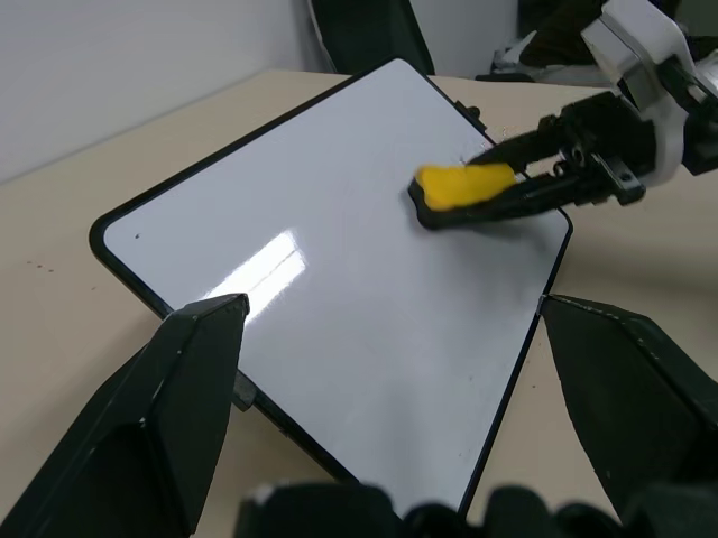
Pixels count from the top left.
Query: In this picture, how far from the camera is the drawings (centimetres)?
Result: Drawings not found
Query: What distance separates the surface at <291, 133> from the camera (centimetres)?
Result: 26.0 cm
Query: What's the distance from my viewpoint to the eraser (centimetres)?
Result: 25.7 cm
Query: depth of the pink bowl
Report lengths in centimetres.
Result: Not found
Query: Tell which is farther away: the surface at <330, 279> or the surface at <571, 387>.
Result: The surface at <330, 279>
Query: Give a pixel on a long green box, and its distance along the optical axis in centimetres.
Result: Not in frame
